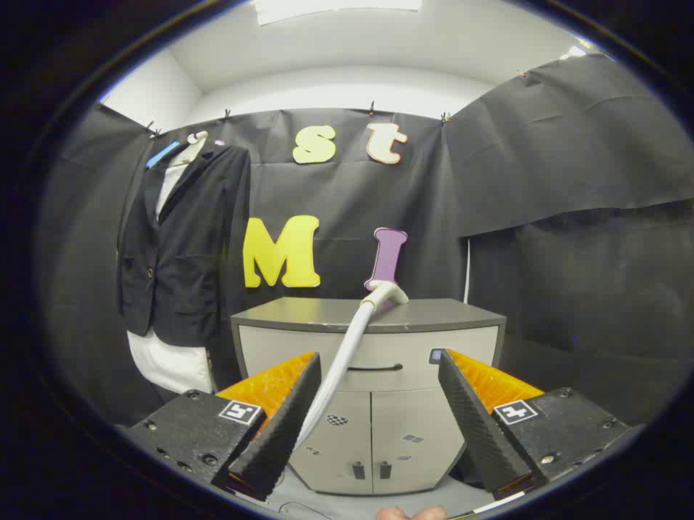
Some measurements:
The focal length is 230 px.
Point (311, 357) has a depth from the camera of 13.5 cm.
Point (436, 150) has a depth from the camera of 96.6 cm.
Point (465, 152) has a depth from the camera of 80.7 cm.
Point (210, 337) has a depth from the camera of 45.1 cm.
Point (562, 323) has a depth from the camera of 41.6 cm.
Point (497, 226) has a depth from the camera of 67.8 cm.
